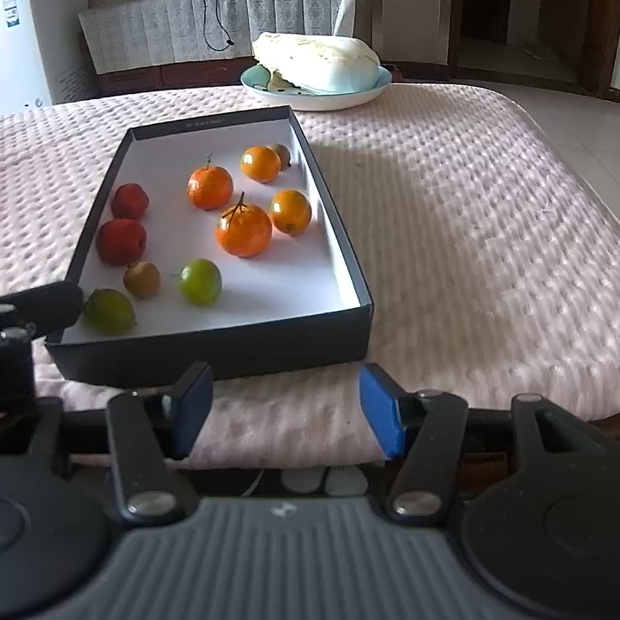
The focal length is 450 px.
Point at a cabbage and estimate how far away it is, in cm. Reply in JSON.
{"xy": [317, 61], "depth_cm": 52.2}
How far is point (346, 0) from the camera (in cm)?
154.5
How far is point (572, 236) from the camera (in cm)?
32.3
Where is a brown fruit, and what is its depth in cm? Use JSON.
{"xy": [142, 279], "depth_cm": 28.2}
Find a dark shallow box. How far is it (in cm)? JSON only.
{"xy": [328, 229], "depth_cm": 30.7}
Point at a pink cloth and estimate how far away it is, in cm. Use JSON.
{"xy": [493, 229], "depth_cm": 33.8}
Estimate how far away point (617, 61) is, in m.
1.864
